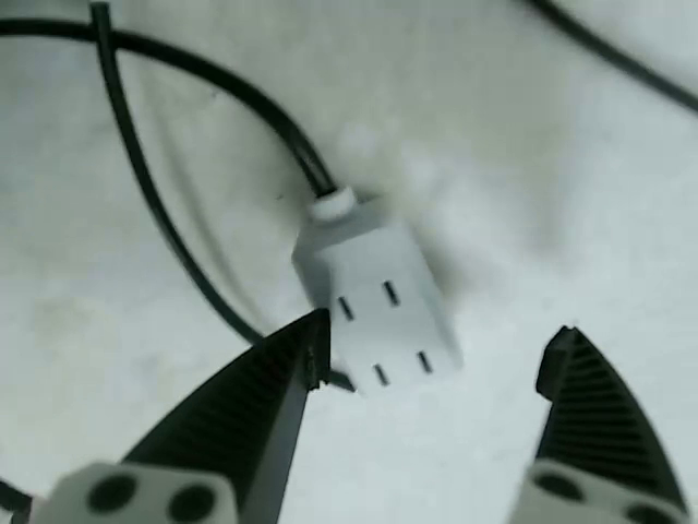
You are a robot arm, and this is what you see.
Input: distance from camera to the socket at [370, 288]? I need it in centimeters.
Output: About 12.0 cm.
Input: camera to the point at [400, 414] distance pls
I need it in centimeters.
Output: About 16.4 cm.
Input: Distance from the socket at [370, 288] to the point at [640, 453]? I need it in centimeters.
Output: About 6.3 cm.
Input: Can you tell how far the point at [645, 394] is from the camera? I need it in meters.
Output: About 0.155 m.
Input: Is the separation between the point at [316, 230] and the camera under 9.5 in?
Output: Yep.
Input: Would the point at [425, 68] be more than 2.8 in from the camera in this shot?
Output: Yep.
